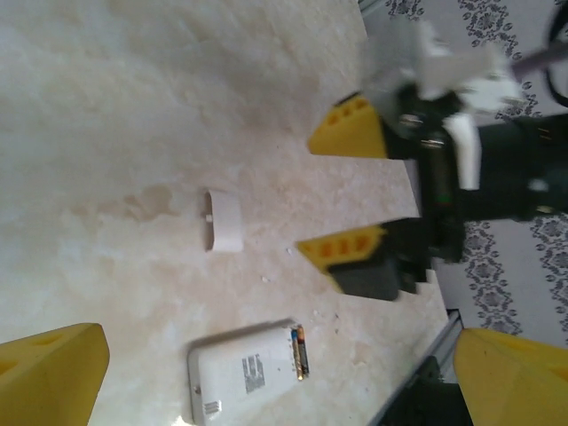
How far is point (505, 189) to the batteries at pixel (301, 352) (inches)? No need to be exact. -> 9
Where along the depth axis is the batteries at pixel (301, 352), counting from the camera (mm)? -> 324
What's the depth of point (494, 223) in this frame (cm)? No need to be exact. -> 69
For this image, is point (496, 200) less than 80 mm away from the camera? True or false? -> False.
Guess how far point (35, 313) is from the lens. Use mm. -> 191
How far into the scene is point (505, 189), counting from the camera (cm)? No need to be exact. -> 18
